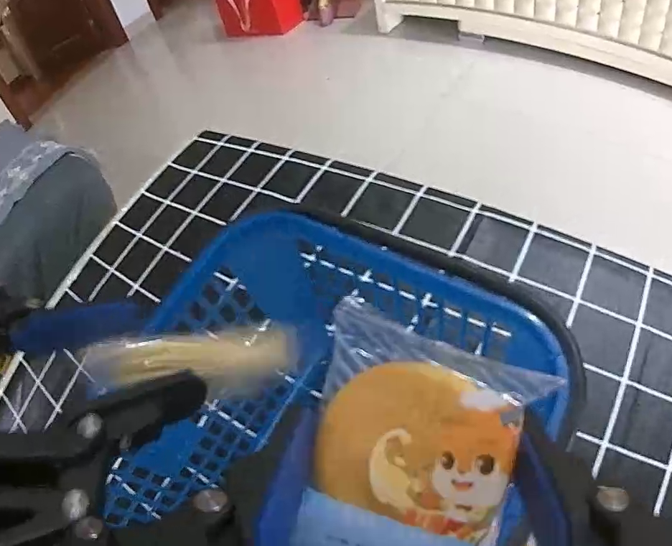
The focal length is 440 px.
How far away from the viewer does the spot at pixel (317, 30) sit in millimetres? Reply in plain English. Answer: Maybe 1649 millimetres.
How far back from the lens is the spot at pixel (454, 437) in millimetres? Reply in plain English. Answer: The camera is 96 millimetres from the spot at pixel (454, 437).
How much distance separates the camera from the spot at pixel (274, 11) in millimetres? Reply in plain English. Answer: Roughly 1589 millimetres.
Now determine: the spot at pixel (670, 227) or the spot at pixel (535, 487), which is farther from the camera? Reply in plain English. Answer: The spot at pixel (670, 227) is the more distant one.
Compare the depth of the spot at pixel (168, 349) and the spot at pixel (622, 388); which is closer to the camera? Reply in plain English. Answer: The spot at pixel (168, 349) is nearer the lens.
Using depth, how far is the spot at pixel (670, 227) from the spot at pixel (168, 349) in millimetres? Reply in plain English. Answer: Roughly 1025 millimetres.
